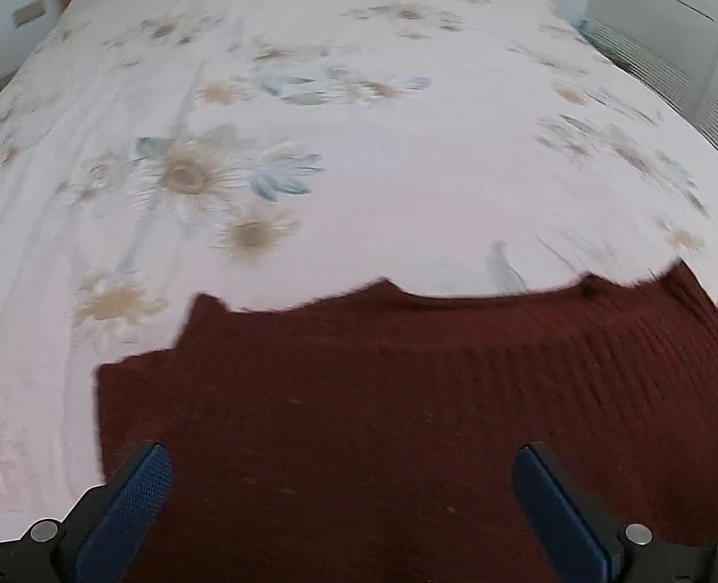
> What's the range from the camera to the surface at (x=306, y=188)? Round it. Say it as you would aloud.
thirty-four centimetres
> Q: distance between the surface at (x=369, y=204) and the surface at (x=648, y=234)? Round it. Say it as you would aloud.
thirty centimetres
> What's the camera's distance to the surface at (x=539, y=423)? Round it. Say it as you would aloud.
twenty centimetres
> The surface at (x=648, y=234) — depth? Round it. Say it as you would aloud.
thirty-five centimetres
